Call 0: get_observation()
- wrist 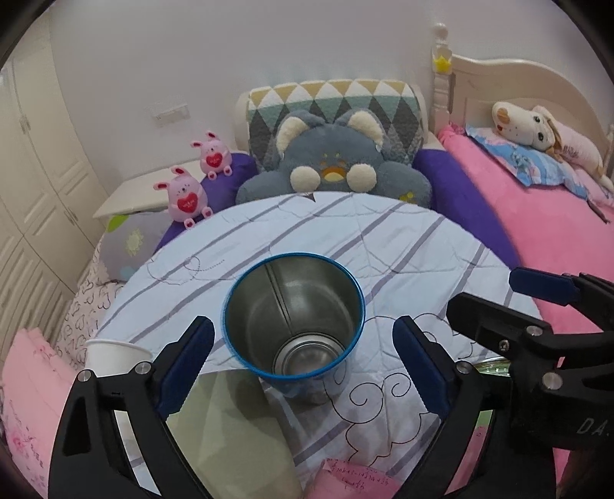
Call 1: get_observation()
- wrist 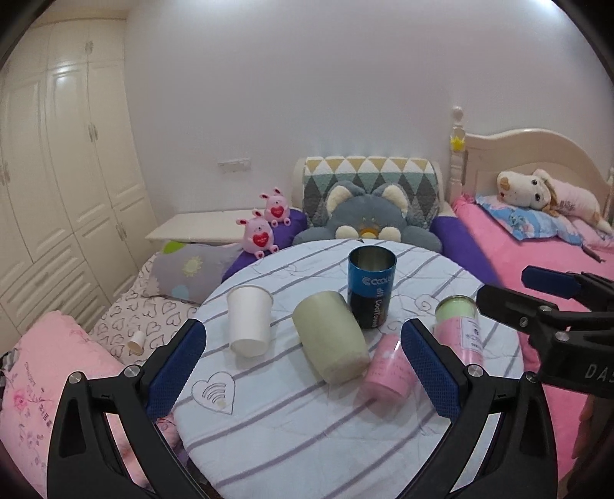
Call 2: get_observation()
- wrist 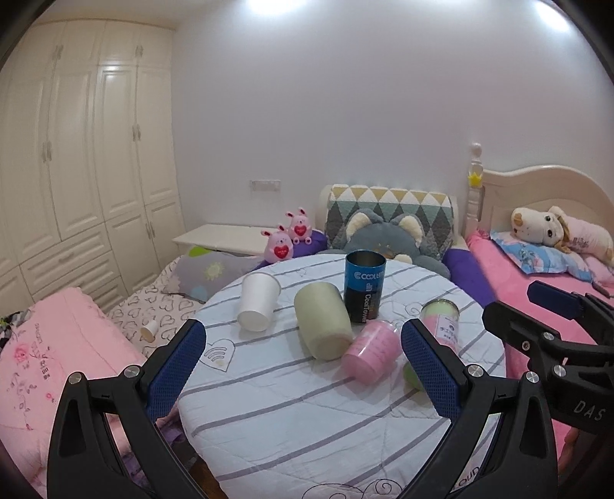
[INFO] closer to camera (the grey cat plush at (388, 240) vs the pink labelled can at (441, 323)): The pink labelled can.
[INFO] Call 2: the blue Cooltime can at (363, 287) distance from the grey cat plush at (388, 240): 72 centimetres.
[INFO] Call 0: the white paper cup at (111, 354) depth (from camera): 14 centimetres.
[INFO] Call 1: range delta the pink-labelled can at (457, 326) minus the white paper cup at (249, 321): -7 centimetres.
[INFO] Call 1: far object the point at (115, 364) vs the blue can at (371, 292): The point at (115, 364).
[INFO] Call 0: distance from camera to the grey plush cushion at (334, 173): 71 centimetres.
